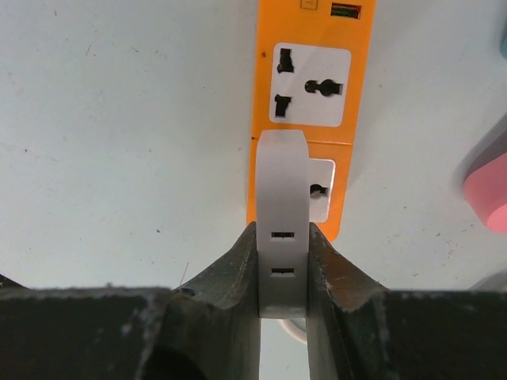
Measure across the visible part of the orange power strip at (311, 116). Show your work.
True span ≈ 4.8 cm
Endpoints: (253, 111), (356, 120)
Span in the image = √((356 − 253)² + (120 − 111)²) = 103 px
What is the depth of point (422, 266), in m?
0.231
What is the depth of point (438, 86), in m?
0.189
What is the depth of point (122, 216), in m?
0.195
